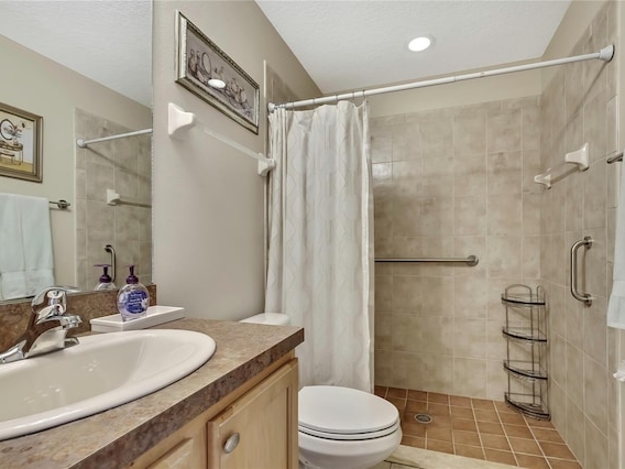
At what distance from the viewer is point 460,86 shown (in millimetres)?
2405

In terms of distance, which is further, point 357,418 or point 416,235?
point 416,235

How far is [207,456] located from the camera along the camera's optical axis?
0.58 m

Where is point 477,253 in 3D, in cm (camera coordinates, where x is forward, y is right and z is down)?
(235, 118, 14)

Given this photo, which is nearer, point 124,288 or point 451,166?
point 124,288

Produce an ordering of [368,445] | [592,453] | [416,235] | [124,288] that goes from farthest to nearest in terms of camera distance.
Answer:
[416,235] > [592,453] > [368,445] > [124,288]

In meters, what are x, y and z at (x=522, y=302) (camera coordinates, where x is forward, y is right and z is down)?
(2.13, 1.36, 0.44)

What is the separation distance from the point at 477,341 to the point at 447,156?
1.36m

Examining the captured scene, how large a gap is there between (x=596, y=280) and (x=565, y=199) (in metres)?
0.53

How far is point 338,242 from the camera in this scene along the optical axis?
1.66 metres

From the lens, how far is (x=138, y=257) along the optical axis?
1035mm

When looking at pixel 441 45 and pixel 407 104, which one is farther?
pixel 407 104

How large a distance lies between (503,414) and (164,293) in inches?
87.6

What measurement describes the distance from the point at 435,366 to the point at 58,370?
7.78 ft

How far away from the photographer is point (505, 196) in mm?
2285

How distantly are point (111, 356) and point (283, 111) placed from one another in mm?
1424

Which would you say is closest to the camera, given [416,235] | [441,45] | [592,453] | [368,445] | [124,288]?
[124,288]

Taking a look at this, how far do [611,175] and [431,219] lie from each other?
1166 millimetres

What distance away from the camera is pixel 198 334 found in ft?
2.62

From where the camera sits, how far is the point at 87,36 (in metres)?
0.89

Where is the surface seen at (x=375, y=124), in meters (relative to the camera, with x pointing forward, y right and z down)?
(2.62, 0.51, -0.88)

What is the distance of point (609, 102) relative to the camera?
4.47 ft

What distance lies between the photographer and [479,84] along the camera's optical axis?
2.37 m
